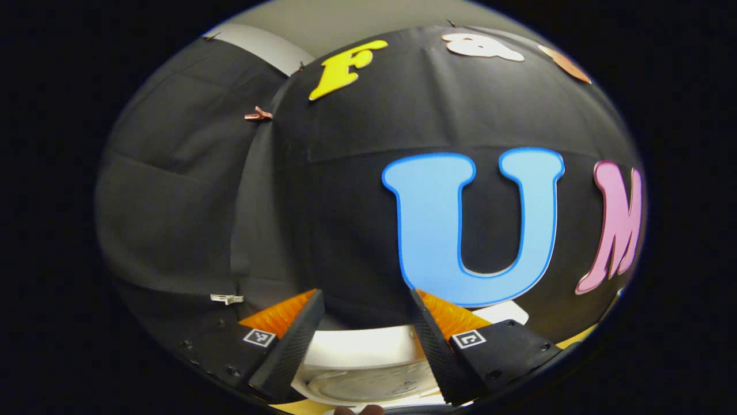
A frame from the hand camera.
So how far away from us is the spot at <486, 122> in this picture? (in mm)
252 mm

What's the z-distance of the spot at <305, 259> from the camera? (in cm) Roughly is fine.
44 cm

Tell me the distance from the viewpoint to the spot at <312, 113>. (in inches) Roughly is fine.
19 in

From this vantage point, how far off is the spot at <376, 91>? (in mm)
375 mm

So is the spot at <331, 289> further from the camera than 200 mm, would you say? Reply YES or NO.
YES

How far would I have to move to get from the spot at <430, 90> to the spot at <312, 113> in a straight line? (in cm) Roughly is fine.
35 cm

